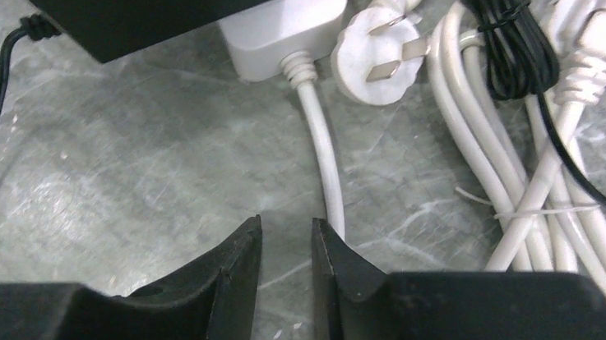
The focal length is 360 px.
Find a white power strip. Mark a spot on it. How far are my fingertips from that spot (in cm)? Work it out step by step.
Where the fingertips would meet: at (287, 226), depth ≈ 14.9 cm
White power strip: at (293, 25), depth ≈ 13.1 cm
Ahead = object depth − fingertip depth = 13.1 − 14.9 = -1.8 cm
Right of the fingertips ≈ 0.3 cm
Down from the fingertips ≈ -7.6 cm
Distance = √(ahead² + right² + down²) = √((-1.8)² + 0.3² + (-7.6)²) = 7.8 cm
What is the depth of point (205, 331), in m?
0.064
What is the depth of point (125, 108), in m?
0.156
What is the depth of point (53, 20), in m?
0.100
